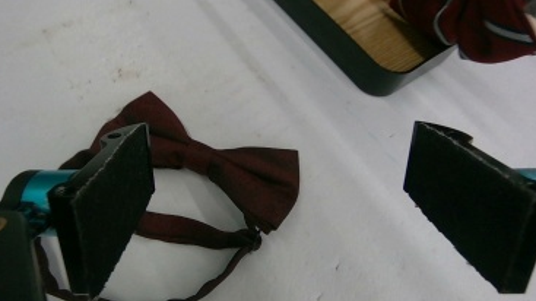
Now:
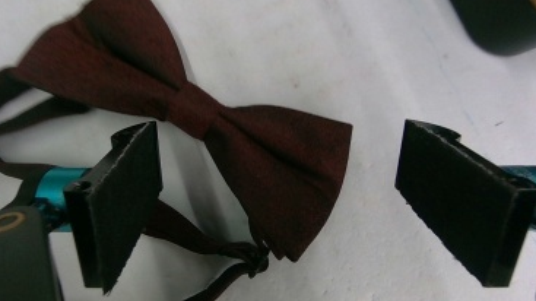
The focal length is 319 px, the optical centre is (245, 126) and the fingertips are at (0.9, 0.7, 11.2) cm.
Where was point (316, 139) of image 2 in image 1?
[275, 161]
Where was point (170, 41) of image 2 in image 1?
[177, 120]
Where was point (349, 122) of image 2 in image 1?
[295, 149]
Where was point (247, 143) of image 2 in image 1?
[233, 167]
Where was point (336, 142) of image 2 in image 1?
[289, 161]
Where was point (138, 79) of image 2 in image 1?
[163, 143]
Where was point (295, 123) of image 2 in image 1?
[261, 153]
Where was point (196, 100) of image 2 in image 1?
[199, 147]
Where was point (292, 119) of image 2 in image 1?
[259, 151]
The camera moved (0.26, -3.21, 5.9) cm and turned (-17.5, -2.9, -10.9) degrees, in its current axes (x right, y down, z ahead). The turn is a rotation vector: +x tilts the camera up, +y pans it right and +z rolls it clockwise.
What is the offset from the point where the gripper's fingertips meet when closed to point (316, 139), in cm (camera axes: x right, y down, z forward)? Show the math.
Same point in image 1: (275, 161)
Lens distortion: small
Corrected for the turn = (275, 161) rotated by (17.5, 2.9, 10.9) degrees = (294, 70)
Disparity in y = 70 - 139 = -69 px
Pixels from centre = 70 - 126 = -56 px
Depth = (focal length * move down - pixels from centre * move ahead) / disparity = (319 * (-3.21) - (-56) * 5.9) / (-69) = (-1023.99 - (-330.4)) / (-69) = -693.59 / (-69) = 10.1 cm
Right of the camera = (x - centre x) * depth / focal length = (316 - 245) * 10.1 / 319 = 2.2 cm
Down from the camera = (y - centre y) * depth / focal length = (139 - 126) * 10.1 / 319 = 0.4 cm
From the fingertips = (right, down, depth) - fingertips = (2.2, 0.4, 10.1) - (0.9, 0.7, 11.2) = (1.3, -0.3, -1.1) cm
Between the fingers? yes
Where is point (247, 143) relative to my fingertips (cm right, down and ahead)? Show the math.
Same point in image 1: (233, 167)
Lens distortion: small
Corrected for the turn = (233, 167) rotated by (17.5, 2.9, 10.9) degrees = (251, 68)
Disparity in y = 68 - 143 = -75 px
Pixels from centre = 68 - 126 = -58 px
Depth = (focal length * move down - pixels from centre * move ahead) / disparity = (319 * (-3.21) - (-58) * 5.9) / (-75) = (-1023.99 - (-342.2)) / (-75) = -681.79 / (-75) = 9.1 cm
Right of the camera = (x - centre x) * depth / focal length = (247 - 245) * 9.1 / 319 = 0.1 cm
Down from the camera = (y - centre y) * depth / focal length = (143 - 126) * 9.1 / 319 = 0.5 cm
From the fingertips = (right, down, depth) - fingertips = (0.1, 0.5, 9.1) - (0.9, 0.7, 11.2) = (-0.8, -0.2, -2.1) cm
Between the fingers? yes
